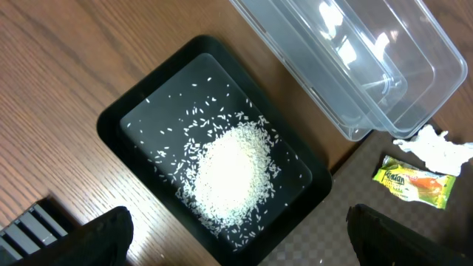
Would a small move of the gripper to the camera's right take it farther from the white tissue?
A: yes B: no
B
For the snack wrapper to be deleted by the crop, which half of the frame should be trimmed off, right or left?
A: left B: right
B
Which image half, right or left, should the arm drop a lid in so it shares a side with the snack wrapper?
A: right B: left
A
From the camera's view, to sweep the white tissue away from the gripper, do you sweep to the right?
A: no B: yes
B
